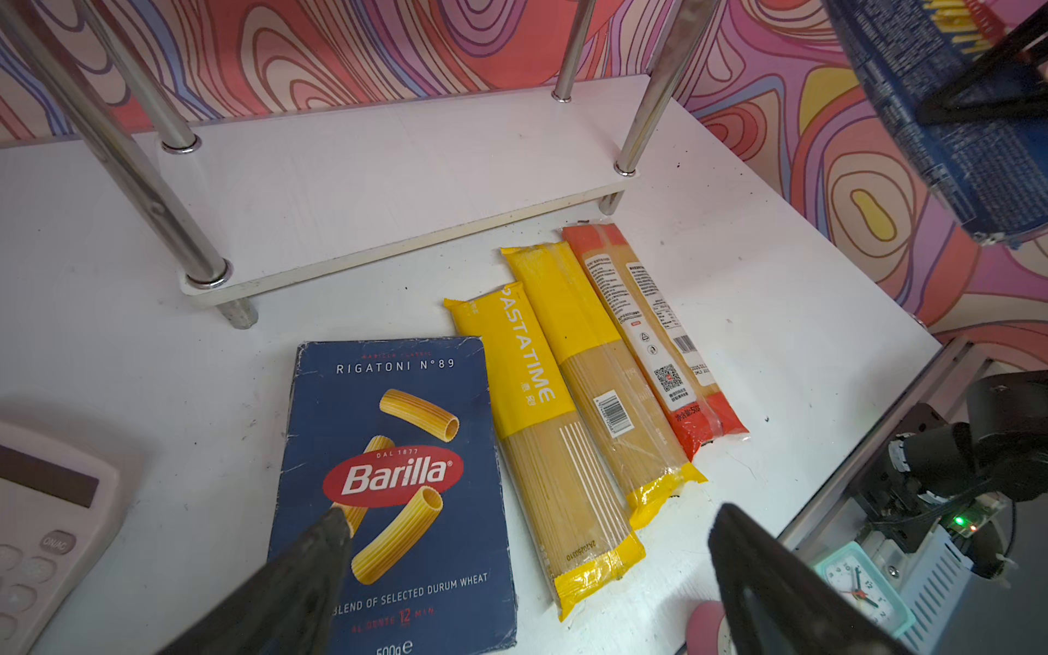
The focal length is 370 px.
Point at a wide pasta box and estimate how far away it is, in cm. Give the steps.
Position in the image: (391, 456)
Endpoints: (277, 502), (502, 494)
Span in the image = √((502 − 277)² + (502 − 494)²) = 225 px
True span ≈ 13.9 cm
Distance = focal length × true span ÷ span in the image = 370 × 13.9 ÷ 225 = 22.9 cm
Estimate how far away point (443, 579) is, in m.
0.223
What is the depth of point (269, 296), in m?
0.365
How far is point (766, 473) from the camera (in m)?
0.382
